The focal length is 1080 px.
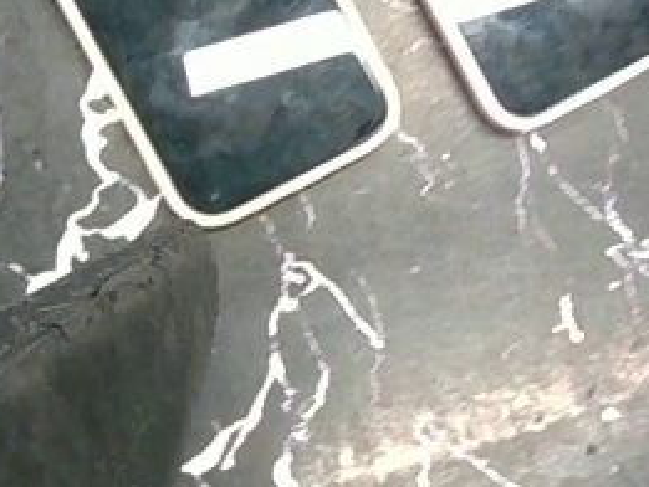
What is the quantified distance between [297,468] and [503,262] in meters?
0.090

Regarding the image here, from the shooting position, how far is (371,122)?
1.110 ft

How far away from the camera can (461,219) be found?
0.351m

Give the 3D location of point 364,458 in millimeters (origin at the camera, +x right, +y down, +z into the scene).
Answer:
(14, 67, 350)

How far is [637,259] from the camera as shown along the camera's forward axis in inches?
14.04

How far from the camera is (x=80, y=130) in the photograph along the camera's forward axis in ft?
1.119

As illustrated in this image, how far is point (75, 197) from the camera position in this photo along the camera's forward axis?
34.1 centimetres

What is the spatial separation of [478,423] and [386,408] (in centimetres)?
3.0

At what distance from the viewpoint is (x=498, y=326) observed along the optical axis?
35.3 cm

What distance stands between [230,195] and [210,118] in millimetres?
24

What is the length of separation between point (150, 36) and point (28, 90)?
40 millimetres

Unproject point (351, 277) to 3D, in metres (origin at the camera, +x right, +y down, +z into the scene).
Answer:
(0.010, 0.010, 0.349)

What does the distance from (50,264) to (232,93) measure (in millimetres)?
72

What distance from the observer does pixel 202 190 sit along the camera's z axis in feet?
1.095

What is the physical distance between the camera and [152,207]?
1.126 ft

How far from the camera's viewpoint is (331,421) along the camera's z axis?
348 mm

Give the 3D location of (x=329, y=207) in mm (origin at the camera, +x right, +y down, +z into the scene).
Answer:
(3, -12, 348)
